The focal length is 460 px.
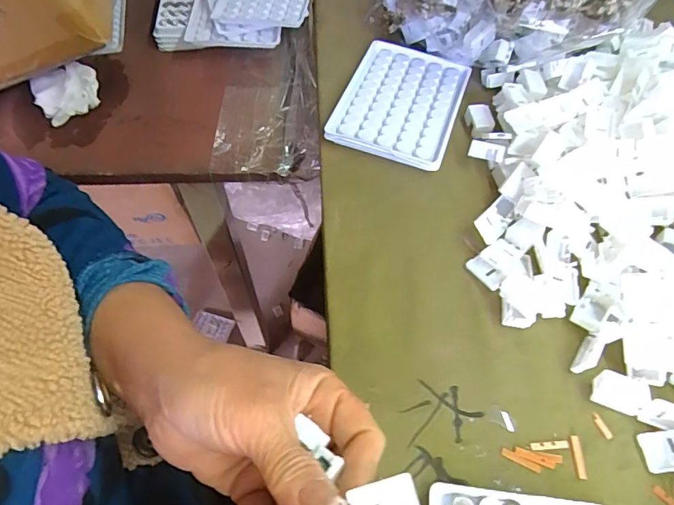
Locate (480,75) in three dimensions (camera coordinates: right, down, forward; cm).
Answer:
(12.9, -15.8, 40.2)

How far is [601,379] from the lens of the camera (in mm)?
267

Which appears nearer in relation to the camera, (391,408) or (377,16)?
(391,408)

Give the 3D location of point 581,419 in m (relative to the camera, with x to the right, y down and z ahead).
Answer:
(0.142, 0.097, 0.268)

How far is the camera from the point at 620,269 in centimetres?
29.4

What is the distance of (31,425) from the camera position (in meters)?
0.206

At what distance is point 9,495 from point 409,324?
21.3cm

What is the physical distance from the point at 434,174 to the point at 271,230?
2.876 ft

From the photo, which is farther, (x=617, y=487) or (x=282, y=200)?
(x=282, y=200)

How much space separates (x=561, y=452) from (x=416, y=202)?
0.599ft

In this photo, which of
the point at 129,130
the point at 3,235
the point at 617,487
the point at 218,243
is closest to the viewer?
the point at 3,235

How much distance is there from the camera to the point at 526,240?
0.315 meters

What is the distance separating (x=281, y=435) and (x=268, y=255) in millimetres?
998

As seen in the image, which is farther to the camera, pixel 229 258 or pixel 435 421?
pixel 229 258

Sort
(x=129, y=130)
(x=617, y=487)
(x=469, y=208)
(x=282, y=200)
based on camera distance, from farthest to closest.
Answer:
(x=282, y=200), (x=129, y=130), (x=469, y=208), (x=617, y=487)

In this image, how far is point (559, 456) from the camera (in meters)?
0.257

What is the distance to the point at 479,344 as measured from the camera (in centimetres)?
28.7

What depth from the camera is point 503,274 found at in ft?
0.978

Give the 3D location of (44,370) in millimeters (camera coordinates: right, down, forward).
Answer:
(-134, 54, 219)

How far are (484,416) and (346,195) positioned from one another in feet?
0.562

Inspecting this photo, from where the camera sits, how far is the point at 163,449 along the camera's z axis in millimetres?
232

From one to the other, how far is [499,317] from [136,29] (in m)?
0.468

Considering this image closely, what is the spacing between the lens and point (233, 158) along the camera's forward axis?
0.415 metres
